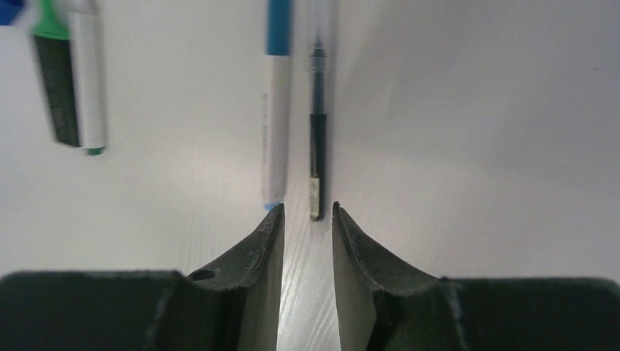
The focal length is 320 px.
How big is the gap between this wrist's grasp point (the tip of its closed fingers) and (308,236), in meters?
0.07

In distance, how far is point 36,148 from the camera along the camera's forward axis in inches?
9.67

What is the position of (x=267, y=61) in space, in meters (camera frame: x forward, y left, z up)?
(0.167, 0.024, 0.060)

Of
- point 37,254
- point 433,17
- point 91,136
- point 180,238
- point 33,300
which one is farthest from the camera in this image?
point 37,254

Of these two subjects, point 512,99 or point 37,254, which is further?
point 37,254

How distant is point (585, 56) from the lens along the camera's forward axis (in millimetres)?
138

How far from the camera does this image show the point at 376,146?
0.18m

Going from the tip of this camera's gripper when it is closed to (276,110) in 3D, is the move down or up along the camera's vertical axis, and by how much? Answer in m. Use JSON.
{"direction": "up", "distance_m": 0.053}

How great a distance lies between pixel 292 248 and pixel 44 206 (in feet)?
0.74

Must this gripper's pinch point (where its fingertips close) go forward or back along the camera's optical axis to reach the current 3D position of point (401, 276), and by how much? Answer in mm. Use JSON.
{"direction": "back", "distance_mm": 77}

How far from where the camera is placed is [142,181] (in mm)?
230

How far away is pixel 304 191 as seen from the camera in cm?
19.8

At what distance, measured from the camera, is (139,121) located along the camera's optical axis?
21.1 cm

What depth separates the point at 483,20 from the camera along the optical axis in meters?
0.14

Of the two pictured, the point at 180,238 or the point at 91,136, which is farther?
the point at 180,238

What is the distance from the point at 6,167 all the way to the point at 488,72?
363mm

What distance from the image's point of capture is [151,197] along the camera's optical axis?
0.765 ft

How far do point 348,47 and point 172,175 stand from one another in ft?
0.48

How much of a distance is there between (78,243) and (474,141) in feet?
1.05

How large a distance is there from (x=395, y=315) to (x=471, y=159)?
14.0cm

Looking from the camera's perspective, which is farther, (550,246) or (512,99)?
(550,246)

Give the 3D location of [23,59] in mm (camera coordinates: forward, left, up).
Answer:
(216, 200, 80)

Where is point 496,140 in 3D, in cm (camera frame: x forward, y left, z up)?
(15.9, -9.3, 1.8)

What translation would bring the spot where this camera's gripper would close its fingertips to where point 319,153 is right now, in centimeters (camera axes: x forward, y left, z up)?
(3.2, -0.6, 3.0)

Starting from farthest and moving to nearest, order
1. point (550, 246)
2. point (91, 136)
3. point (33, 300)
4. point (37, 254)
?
point (37, 254) → point (91, 136) → point (550, 246) → point (33, 300)

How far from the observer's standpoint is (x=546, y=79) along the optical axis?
0.473 ft

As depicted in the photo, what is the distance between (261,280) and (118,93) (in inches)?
7.66
